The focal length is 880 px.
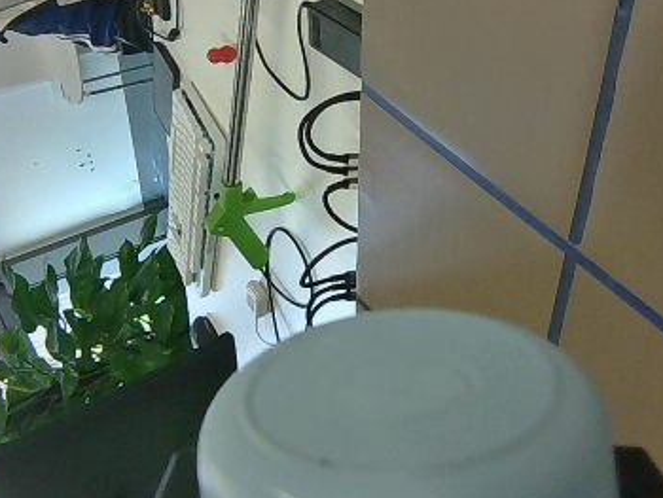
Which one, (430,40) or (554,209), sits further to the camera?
(430,40)

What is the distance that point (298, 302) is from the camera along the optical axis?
3.958 ft

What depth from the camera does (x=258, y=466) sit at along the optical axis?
0.370 ft

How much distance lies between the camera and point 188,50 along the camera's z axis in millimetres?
1226

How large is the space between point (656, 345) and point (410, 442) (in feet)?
1.506

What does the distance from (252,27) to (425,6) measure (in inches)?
12.78

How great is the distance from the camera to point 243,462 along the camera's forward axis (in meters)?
0.115

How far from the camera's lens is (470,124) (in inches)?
23.82

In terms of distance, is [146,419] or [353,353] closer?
[353,353]

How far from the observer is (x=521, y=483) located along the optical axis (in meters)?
0.106

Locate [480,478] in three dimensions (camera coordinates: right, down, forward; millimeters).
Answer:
(17, 27, 105)

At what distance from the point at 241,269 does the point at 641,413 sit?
2.880 feet

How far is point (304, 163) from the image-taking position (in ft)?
3.388

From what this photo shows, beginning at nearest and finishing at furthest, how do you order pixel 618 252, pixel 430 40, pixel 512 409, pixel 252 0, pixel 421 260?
pixel 512 409 < pixel 618 252 < pixel 430 40 < pixel 421 260 < pixel 252 0

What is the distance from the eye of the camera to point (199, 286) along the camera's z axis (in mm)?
1566

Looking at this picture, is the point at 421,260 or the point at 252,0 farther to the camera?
the point at 252,0

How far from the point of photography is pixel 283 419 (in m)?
0.120

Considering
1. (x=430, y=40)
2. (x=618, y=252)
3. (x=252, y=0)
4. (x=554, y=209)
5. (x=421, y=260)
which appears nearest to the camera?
(x=618, y=252)

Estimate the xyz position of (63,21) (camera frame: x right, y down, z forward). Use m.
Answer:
(-0.492, -0.417, 1.594)

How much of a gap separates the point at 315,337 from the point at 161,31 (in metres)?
1.218

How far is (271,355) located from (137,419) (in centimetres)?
95.3

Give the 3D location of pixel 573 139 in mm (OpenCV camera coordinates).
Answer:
(145, -66, 523)

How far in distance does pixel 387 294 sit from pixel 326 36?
0.251 m
